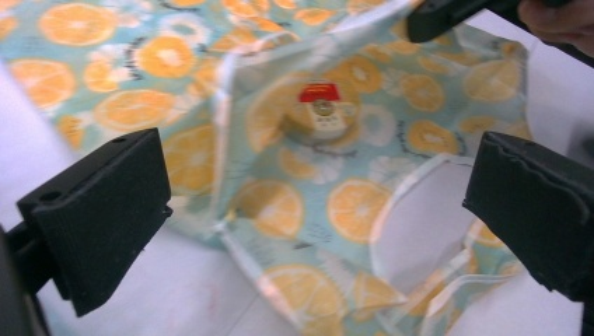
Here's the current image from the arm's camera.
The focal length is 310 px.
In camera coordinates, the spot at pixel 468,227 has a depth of 24.3 cm.
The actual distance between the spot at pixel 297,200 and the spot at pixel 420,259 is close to 10.0 cm.
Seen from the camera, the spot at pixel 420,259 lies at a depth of 22.1 cm.
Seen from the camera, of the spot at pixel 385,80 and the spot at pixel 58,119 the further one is the spot at pixel 385,80.
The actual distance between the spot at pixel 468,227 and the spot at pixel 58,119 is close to 31.6 cm.
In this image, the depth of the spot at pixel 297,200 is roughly 22.1 cm.
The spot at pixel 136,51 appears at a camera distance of 25.3 cm.
